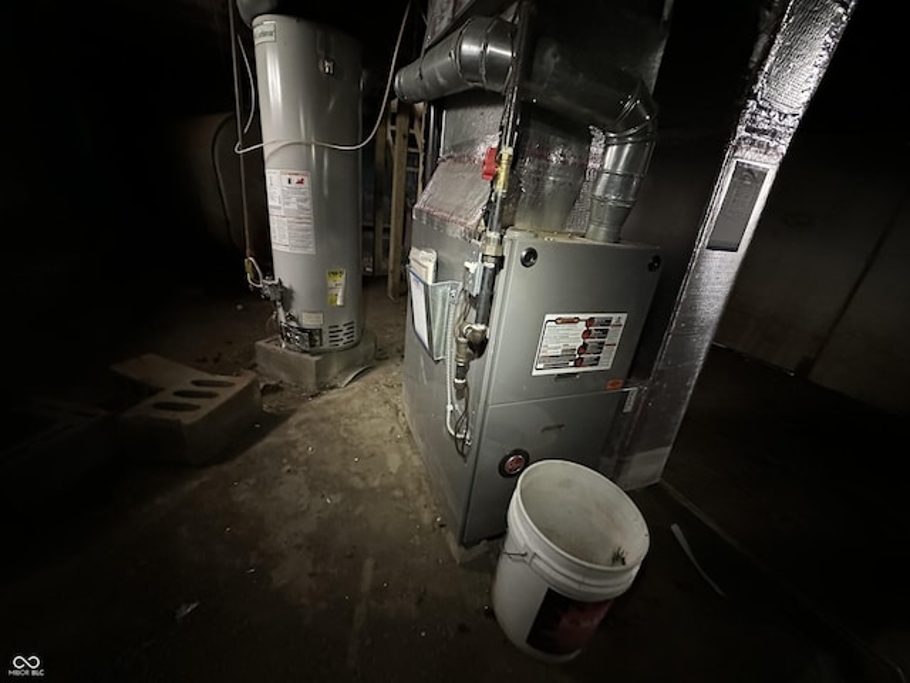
Input: What distance separates the cinder block at [186, 411] from the camera (m)? Digits only.
Output: 1.28
Input: Whats the length of the cinder block at [186, 411]
Answer in m. Digits only.
Output: 0.45
